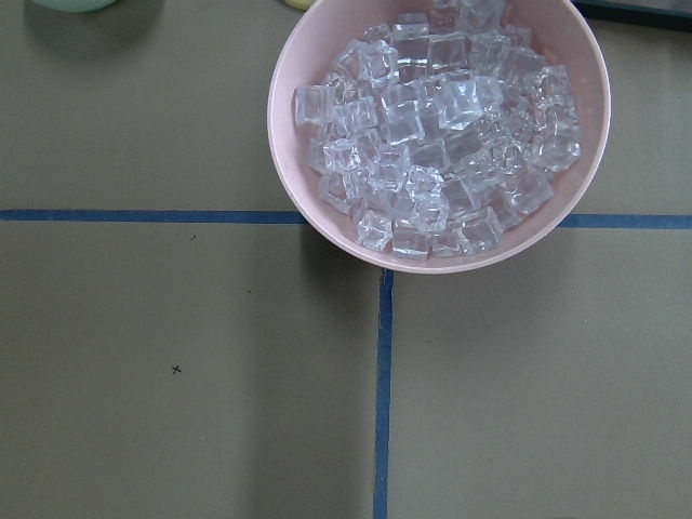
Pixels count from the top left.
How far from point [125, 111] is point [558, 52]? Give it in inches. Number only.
13.6

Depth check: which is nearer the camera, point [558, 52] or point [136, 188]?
point [558, 52]

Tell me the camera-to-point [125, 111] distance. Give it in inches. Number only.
17.1

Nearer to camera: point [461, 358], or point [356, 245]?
point [356, 245]

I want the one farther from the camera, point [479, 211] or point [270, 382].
point [270, 382]

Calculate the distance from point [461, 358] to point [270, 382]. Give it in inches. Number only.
5.9

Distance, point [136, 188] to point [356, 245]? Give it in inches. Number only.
8.6

